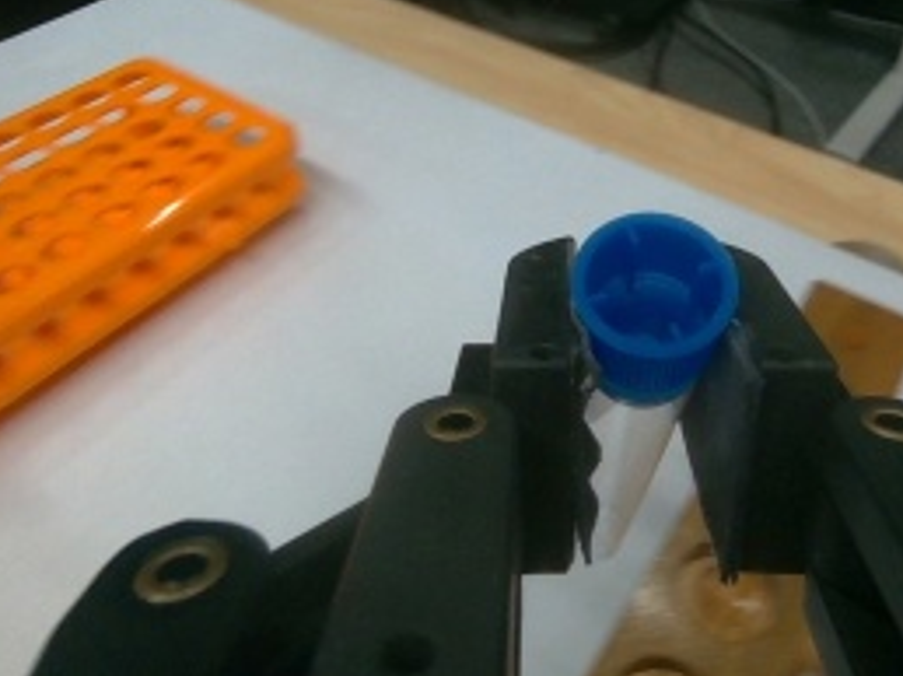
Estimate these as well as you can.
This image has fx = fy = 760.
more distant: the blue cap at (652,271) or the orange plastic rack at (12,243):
orange plastic rack
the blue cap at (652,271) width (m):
0.019
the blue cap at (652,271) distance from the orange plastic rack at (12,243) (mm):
305
